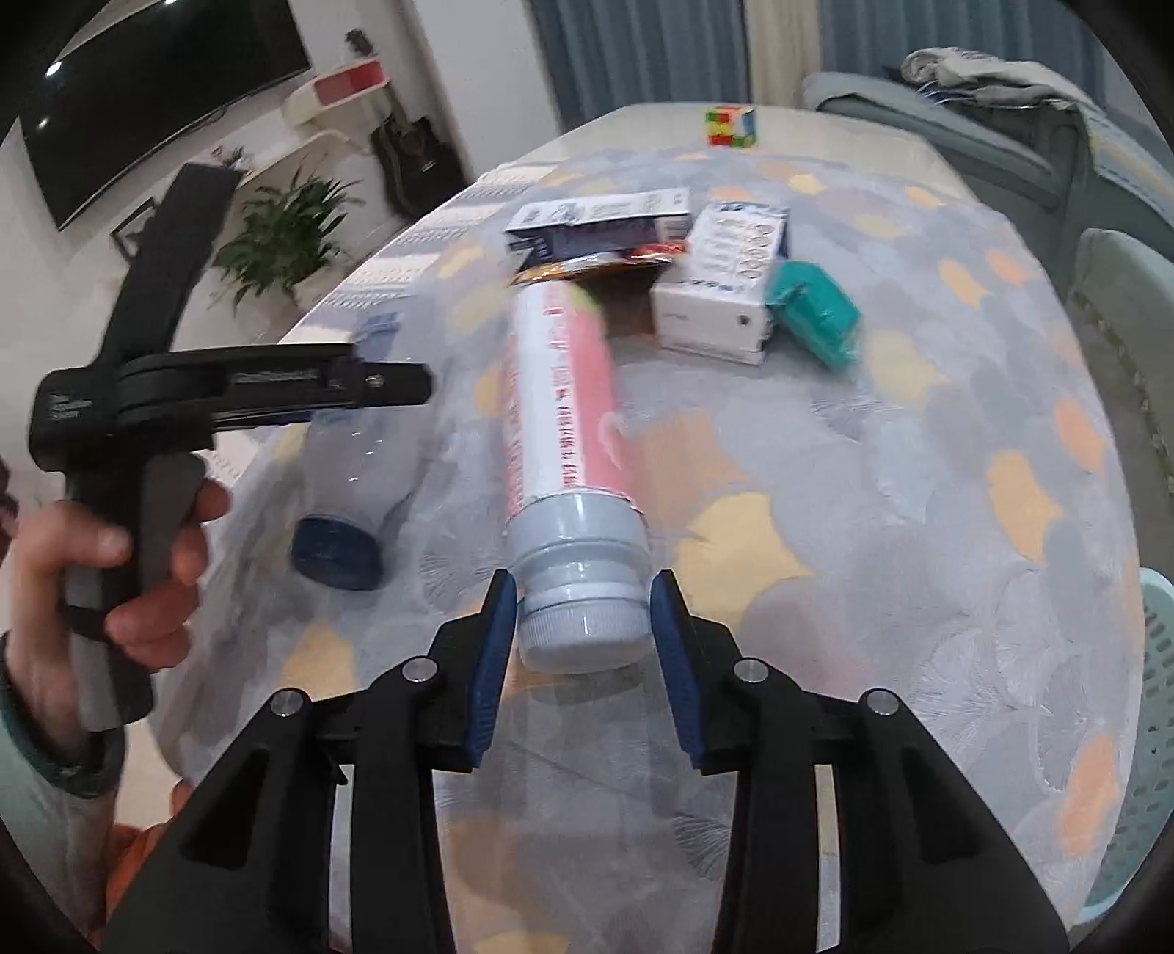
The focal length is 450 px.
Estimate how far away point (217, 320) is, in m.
1.06
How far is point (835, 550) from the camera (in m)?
0.15
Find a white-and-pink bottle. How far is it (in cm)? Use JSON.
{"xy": [577, 538], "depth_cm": 12.3}
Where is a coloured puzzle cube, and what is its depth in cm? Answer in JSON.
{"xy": [727, 124], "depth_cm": 45.0}
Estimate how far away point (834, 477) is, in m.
0.17
